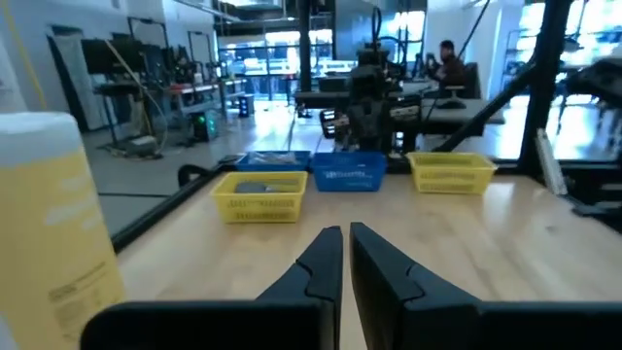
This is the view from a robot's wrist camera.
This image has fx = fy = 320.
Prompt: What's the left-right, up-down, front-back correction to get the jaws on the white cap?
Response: 21.1 centimetres to the left, 0.7 centimetres up, 12.8 centimetres forward

